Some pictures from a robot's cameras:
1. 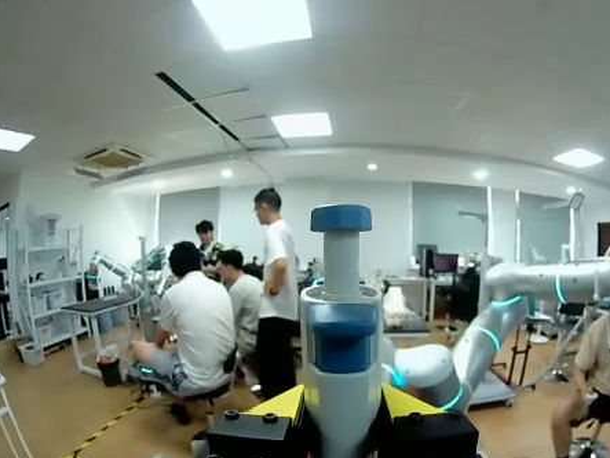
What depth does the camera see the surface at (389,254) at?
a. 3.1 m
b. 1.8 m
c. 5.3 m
c
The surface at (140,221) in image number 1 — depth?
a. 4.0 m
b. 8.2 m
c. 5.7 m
c
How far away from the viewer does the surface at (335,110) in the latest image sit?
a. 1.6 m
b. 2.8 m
b
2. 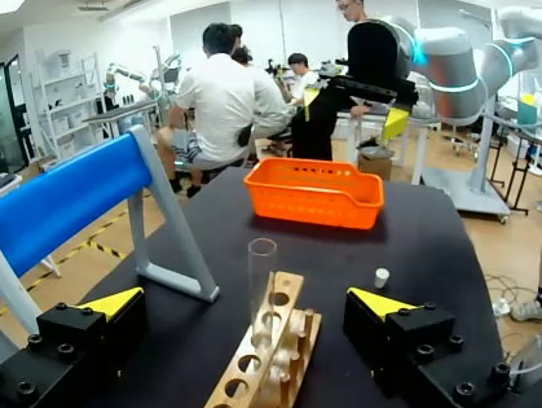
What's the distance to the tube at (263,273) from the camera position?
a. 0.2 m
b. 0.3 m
a
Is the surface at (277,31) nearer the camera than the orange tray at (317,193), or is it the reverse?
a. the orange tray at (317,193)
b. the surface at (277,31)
a
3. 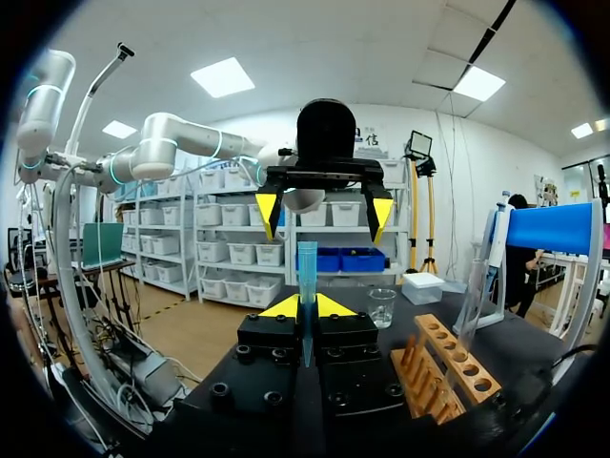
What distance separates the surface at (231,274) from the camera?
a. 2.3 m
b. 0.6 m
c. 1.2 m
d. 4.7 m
a
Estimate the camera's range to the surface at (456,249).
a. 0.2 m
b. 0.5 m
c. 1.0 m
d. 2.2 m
d
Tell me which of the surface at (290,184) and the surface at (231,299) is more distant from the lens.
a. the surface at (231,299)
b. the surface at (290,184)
a
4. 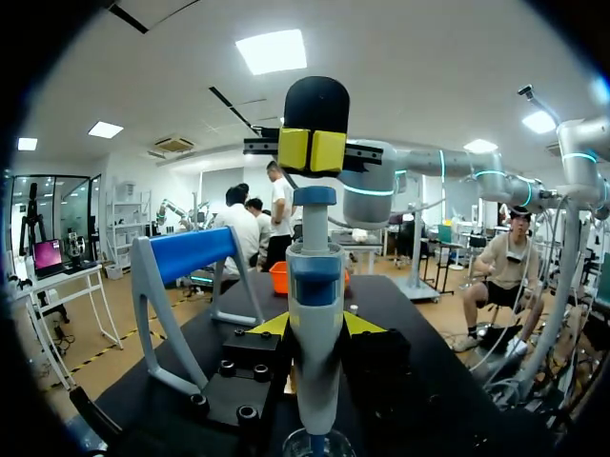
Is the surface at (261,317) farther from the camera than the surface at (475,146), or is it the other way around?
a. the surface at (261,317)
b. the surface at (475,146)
b
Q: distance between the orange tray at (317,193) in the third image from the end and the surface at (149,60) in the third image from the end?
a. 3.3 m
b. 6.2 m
b
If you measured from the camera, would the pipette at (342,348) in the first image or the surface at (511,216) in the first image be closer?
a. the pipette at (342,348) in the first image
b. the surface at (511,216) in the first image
a
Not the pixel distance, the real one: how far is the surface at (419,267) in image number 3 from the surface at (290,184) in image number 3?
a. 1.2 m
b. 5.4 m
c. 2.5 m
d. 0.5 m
c
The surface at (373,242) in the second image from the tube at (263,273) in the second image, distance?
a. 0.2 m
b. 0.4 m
b
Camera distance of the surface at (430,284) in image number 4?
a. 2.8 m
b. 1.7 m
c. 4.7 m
a
